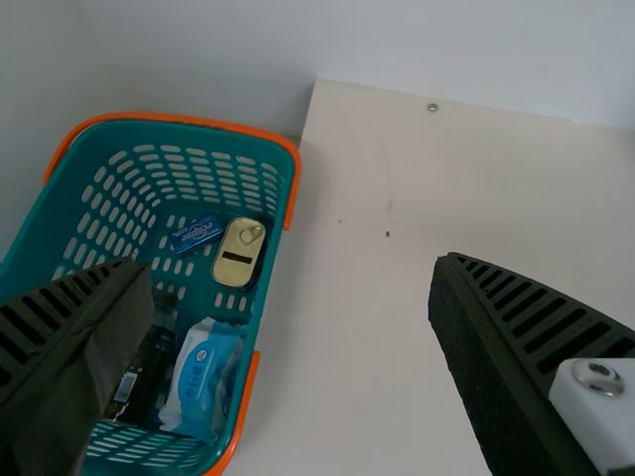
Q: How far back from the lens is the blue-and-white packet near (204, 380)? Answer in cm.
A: 45.8 cm.
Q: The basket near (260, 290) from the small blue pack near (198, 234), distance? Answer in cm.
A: 25.2 cm.
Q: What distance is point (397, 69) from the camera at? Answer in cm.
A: 51.7 cm.
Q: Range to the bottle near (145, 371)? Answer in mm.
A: 472 mm.
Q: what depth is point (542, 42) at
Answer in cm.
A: 44.6 cm.
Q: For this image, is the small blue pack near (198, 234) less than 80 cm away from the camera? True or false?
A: True.
